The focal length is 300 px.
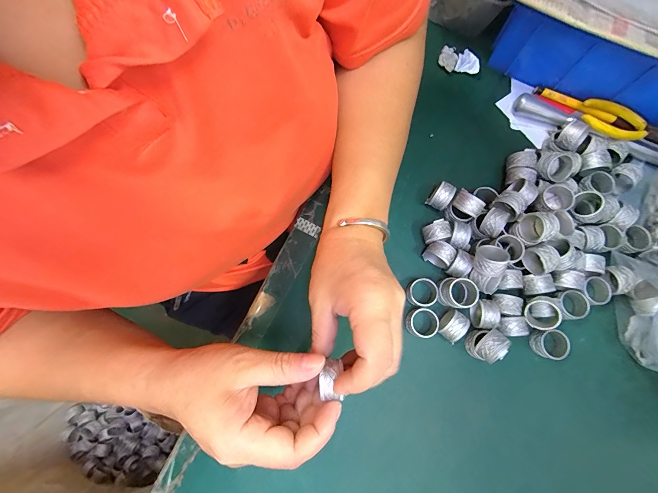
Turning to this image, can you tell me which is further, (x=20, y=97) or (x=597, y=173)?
(x=597, y=173)

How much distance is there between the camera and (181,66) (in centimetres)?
14.0

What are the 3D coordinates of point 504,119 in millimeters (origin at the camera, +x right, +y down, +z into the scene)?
(207, -150, 354)

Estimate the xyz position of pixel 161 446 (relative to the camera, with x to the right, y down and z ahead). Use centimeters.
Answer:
(-31.1, 37.0, 55.6)

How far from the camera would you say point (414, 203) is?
32.7cm

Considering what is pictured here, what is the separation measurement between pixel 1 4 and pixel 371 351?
0.209 meters

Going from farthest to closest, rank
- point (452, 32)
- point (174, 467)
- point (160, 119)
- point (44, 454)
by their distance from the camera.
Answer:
point (44, 454)
point (452, 32)
point (174, 467)
point (160, 119)

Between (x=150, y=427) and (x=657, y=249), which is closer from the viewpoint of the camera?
(x=657, y=249)

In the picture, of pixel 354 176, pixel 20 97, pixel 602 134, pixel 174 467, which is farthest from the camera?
pixel 602 134

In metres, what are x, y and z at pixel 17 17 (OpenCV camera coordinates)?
(-0.108, -0.079, 0.104)

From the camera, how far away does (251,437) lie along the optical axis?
6.92 inches

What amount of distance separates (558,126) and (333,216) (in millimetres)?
299

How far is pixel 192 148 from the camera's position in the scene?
0.566ft

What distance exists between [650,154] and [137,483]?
89.0 cm

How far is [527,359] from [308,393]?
0.219 metres

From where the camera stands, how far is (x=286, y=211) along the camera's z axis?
261 millimetres

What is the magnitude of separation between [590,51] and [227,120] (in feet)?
1.376

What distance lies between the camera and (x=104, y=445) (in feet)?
1.855

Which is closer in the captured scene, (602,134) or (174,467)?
(174,467)

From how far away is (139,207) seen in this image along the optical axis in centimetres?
17.0

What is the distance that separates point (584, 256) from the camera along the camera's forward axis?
28.4cm

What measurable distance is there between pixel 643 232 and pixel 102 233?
1.522ft

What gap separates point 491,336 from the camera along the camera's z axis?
261 millimetres
